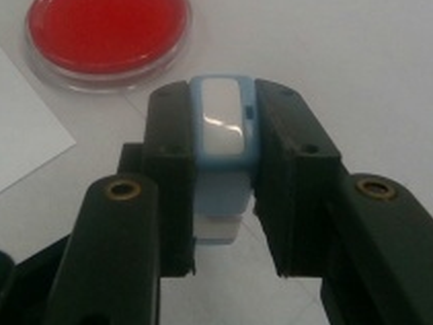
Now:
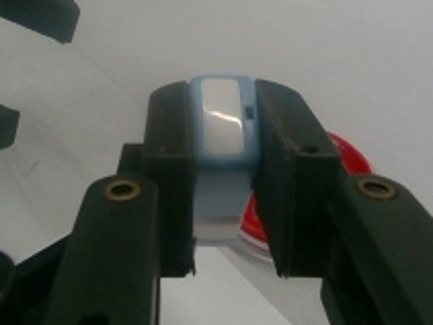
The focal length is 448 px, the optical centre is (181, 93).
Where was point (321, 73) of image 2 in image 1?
out of view
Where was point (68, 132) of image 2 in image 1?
out of view
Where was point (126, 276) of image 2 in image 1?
on the gripper
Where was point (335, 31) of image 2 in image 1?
out of view
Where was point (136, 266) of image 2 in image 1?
on the gripper
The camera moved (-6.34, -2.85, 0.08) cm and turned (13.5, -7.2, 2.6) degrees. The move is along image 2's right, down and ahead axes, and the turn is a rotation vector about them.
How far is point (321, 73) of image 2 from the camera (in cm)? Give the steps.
In image 1: out of view, so can't triangulate
Estimated depth ≈ 30.5 cm
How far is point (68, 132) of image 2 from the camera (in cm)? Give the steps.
In image 1: out of view, so can't triangulate
Estimated depth ≈ 29.0 cm
